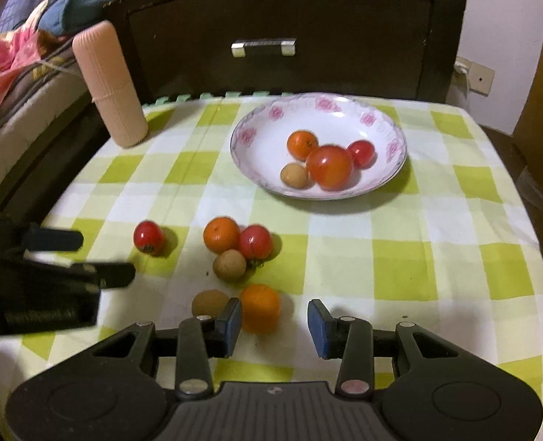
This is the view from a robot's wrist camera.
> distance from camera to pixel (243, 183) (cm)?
approx. 28 cm
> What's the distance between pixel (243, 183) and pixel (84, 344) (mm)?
approx. 220 mm
